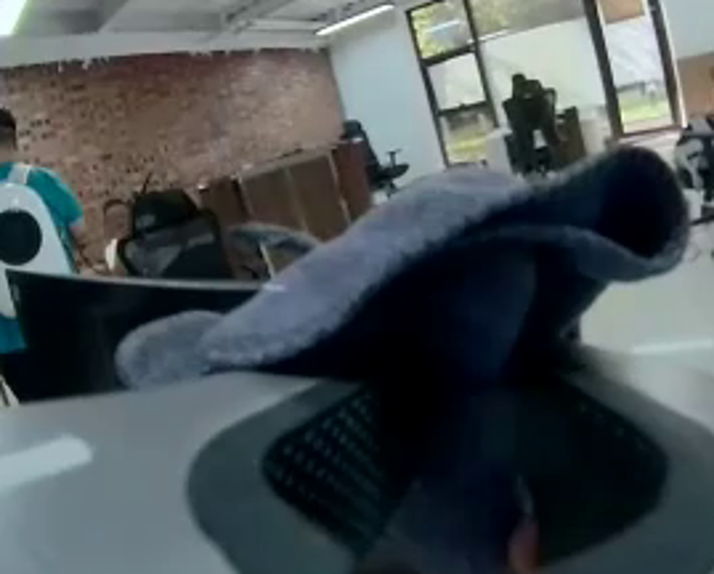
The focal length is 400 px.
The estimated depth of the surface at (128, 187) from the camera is 3.62 m.
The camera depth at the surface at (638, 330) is 1.53 m.
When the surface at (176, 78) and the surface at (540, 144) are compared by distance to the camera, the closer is the surface at (540, 144).
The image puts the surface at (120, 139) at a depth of 3.52 m.
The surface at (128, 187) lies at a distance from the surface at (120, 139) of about 0.45 m.
